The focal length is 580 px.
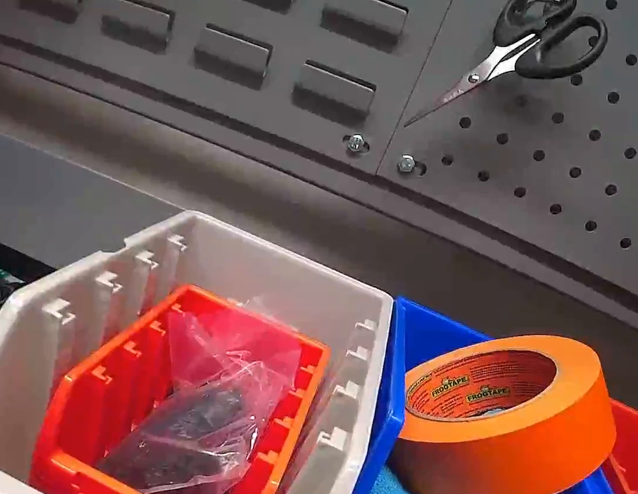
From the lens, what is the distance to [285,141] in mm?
412

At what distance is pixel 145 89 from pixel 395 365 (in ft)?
0.913

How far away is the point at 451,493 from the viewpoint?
0.817 feet

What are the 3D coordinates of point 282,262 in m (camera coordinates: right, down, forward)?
(-0.023, 0.008, 0.384)

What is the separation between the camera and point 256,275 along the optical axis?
0.386m

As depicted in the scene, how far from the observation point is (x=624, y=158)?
1.245 ft

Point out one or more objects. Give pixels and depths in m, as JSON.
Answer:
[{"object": "beige bin", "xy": [51, 345], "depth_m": 0.223}]

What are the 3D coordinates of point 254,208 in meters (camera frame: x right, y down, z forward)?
(-0.046, -0.030, 0.428)

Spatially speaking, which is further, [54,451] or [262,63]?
[262,63]

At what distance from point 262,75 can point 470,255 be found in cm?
18.7

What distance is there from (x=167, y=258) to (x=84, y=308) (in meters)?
0.091

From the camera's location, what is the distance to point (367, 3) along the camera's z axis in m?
0.384

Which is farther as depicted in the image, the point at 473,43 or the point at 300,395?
the point at 473,43

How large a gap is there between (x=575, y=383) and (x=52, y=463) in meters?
0.231

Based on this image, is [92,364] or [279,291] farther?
[279,291]

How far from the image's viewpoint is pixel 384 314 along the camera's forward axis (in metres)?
0.348

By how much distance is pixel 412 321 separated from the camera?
1.254 ft

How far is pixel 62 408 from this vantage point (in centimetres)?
22.2
